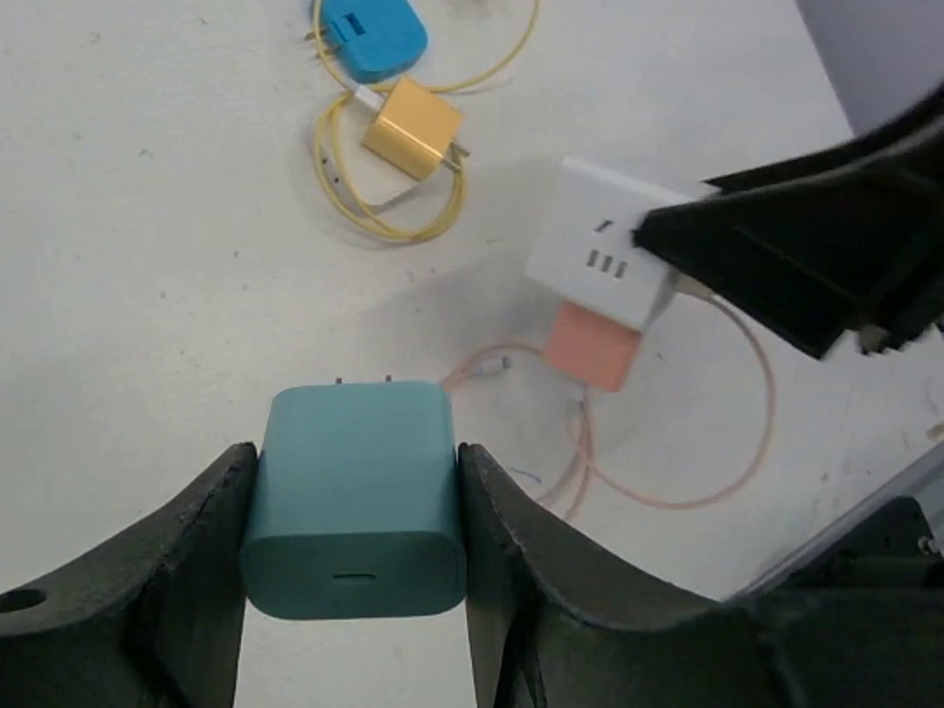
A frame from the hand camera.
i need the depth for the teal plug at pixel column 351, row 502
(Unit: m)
0.123 metres
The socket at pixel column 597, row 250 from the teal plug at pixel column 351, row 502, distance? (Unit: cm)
19.6 centimetres
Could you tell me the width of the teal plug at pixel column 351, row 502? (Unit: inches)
1.5 inches
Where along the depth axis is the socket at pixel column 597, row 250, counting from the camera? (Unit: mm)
283 millimetres
